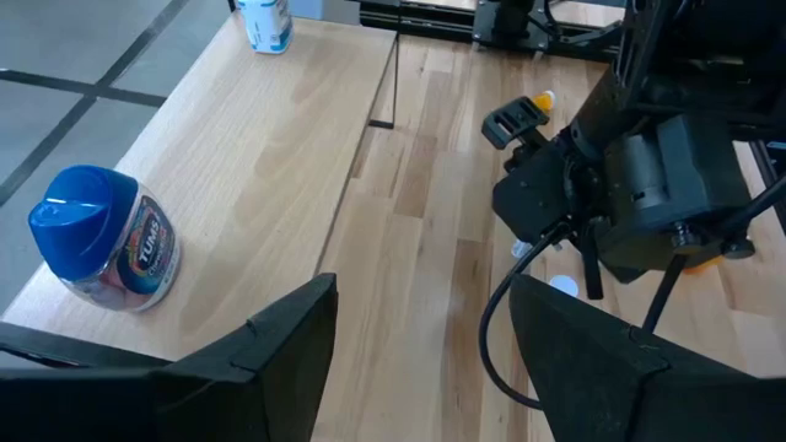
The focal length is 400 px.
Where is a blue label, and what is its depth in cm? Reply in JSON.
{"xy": [145, 253], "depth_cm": 24.0}
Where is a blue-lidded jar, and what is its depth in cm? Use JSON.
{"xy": [102, 228], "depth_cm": 20.9}
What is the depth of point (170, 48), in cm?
198.7
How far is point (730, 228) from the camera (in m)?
0.196
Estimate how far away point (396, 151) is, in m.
0.557
